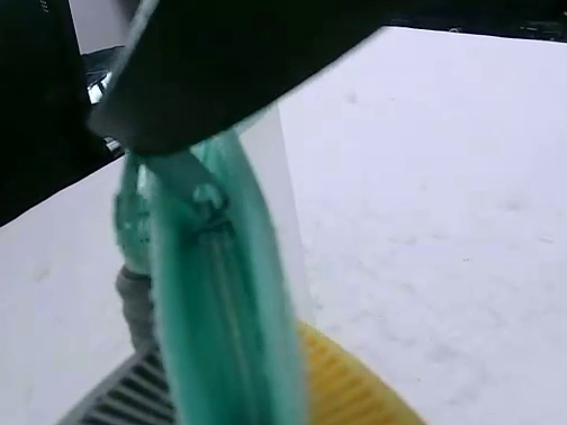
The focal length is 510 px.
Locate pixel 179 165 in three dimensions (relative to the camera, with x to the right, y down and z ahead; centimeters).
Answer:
(-2.0, -0.9, 9.7)

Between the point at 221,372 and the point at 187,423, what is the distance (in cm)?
1.0

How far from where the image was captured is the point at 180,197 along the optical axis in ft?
0.325

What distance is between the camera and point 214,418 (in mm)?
89

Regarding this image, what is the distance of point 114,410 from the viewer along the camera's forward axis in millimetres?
89

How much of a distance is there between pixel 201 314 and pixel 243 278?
11mm

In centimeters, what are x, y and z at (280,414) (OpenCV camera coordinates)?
(-0.1, 3.6, 9.2)

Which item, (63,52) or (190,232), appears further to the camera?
(63,52)

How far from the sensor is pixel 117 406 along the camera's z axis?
90 mm

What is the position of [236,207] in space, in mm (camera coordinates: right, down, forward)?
(-9, -1, 102)

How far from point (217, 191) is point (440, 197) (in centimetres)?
34.1

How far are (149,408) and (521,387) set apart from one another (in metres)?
0.235

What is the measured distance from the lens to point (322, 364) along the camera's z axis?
0.353 ft

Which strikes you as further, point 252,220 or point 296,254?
point 296,254

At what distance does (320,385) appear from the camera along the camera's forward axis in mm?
102

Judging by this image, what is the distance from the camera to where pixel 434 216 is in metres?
0.393

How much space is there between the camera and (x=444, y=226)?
38.1 centimetres

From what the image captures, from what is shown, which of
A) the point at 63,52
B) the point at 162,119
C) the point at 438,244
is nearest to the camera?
the point at 162,119

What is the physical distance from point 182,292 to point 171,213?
0.052 feet

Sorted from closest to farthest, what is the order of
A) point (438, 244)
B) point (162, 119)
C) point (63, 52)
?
point (162, 119) → point (438, 244) → point (63, 52)

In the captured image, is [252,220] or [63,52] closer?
[252,220]

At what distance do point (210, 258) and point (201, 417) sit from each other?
29 mm

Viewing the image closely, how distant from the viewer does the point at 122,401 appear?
92mm
